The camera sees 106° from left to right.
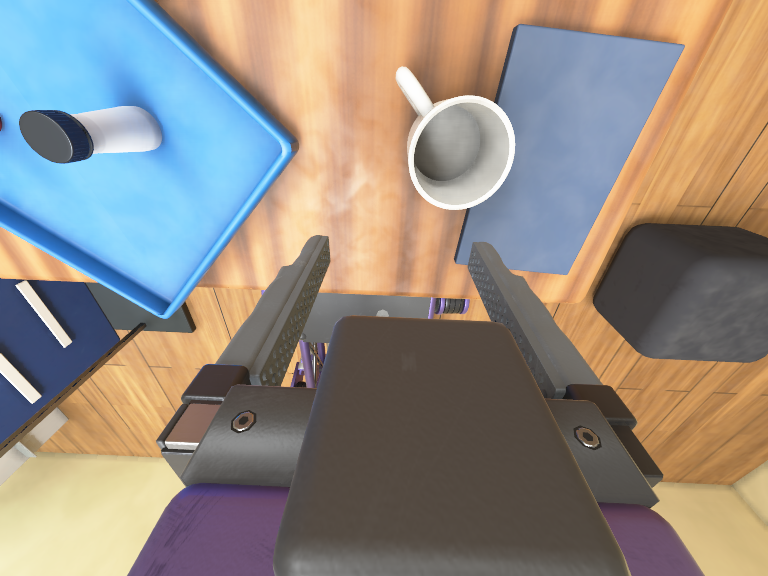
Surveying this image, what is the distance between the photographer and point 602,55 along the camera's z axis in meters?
0.240

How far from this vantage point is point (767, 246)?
2.874 ft

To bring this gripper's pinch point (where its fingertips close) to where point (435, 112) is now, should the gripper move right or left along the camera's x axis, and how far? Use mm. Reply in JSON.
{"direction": "right", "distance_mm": 27}

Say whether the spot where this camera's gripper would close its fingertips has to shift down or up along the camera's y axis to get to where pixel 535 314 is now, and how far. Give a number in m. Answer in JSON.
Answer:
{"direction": "down", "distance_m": 0.031}

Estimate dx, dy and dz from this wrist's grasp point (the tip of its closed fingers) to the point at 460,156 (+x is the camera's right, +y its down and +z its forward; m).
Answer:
(0.069, -0.112, 0.125)

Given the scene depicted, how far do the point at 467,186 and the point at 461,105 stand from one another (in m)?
0.068

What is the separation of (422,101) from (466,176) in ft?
0.326

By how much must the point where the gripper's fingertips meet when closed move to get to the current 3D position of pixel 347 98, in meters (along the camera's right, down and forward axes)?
(-0.044, -0.159, 0.106)

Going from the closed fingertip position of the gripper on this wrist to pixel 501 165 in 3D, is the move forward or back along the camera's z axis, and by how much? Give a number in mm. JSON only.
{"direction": "forward", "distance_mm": 64}

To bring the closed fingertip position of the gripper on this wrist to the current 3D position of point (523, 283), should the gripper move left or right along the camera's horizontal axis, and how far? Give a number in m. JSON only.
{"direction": "right", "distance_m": 0.051}

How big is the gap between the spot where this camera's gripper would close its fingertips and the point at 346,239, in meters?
0.196

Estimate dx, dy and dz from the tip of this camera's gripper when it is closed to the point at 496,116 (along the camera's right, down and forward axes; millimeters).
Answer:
(73, -104, 43)

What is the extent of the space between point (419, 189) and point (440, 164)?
8.5 centimetres

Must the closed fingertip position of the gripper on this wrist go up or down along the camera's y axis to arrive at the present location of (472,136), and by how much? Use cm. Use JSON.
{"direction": "up", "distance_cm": 12.7}

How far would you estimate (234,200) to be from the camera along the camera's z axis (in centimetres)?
32.1

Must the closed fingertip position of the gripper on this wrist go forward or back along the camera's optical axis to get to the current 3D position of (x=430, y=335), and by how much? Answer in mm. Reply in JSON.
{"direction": "back", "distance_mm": 120}

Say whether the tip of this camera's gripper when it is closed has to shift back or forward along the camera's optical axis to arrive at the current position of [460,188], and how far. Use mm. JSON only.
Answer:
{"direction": "forward", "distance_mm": 106}

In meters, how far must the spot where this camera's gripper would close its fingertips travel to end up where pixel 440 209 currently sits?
0.183

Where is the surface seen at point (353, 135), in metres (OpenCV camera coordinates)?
(-0.031, -0.154, 0.290)

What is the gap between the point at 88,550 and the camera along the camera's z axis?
1.697m
